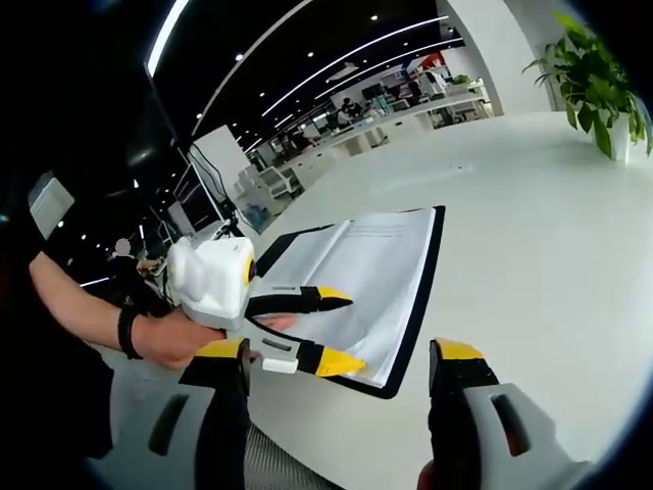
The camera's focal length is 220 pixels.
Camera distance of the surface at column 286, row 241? 59.1 cm
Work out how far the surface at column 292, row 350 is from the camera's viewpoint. 17.5 cm
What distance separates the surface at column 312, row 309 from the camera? 24.9 cm
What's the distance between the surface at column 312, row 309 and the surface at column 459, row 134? 80.3 cm
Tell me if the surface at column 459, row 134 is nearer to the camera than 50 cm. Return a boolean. False
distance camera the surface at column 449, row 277 23.0 cm
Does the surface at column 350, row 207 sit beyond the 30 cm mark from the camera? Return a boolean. True
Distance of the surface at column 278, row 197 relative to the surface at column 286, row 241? 322.2 cm
